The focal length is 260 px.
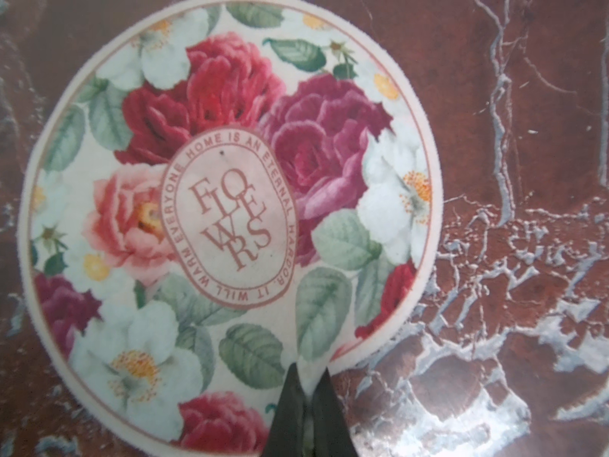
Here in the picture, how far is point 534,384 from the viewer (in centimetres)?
9.7

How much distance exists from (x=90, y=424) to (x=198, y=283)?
0.067 metres

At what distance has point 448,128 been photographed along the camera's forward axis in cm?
10.4

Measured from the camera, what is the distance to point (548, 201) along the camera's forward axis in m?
0.101

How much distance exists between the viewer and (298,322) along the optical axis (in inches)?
3.87

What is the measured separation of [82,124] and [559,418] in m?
0.217

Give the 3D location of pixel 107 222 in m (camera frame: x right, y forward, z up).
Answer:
(-0.079, 0.103, 0.002)

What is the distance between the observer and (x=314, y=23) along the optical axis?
0.107 meters

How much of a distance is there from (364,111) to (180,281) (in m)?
0.097

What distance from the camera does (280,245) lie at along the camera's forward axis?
0.330ft

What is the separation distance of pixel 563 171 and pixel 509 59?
4.8cm

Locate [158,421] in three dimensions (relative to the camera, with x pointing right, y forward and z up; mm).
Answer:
(-55, 97, -68)

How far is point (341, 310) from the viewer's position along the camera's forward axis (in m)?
0.098

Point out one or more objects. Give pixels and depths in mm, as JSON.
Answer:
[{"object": "round coaster", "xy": [227, 221], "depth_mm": 102}]

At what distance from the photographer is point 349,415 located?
98 mm
